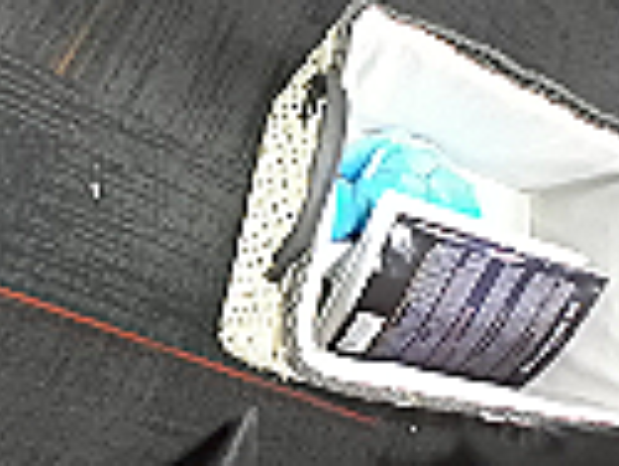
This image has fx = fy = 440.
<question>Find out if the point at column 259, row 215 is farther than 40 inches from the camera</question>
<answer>No</answer>
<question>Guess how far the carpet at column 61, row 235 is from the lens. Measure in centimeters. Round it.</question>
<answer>~39 centimeters</answer>
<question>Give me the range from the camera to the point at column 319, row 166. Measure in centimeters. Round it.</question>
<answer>~27 centimeters</answer>
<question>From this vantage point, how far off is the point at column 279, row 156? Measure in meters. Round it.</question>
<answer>~0.40 meters</answer>
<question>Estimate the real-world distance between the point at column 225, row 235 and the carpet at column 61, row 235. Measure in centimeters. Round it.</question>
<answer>~14 centimeters</answer>
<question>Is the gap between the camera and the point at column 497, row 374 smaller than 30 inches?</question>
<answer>Yes</answer>
